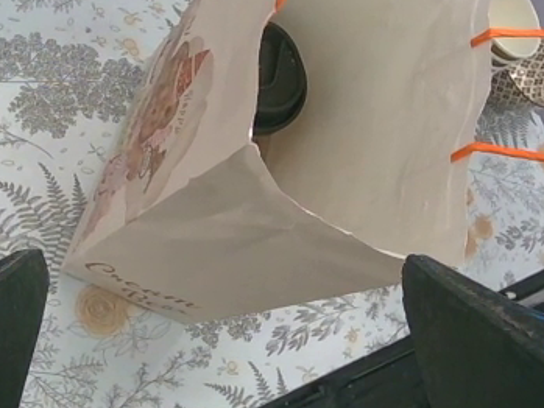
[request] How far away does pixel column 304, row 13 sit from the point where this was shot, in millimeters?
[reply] Pixel column 304, row 13 sits about 433 mm away.
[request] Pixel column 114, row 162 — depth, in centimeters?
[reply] About 42.4 cm from the camera.
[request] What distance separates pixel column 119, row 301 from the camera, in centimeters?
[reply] Maybe 45.8 cm.
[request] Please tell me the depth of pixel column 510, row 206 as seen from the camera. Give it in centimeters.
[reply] 74.0 cm or so.
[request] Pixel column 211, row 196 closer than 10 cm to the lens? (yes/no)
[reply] no
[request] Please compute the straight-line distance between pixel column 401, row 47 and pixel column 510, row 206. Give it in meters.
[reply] Around 0.417 m, point to point.
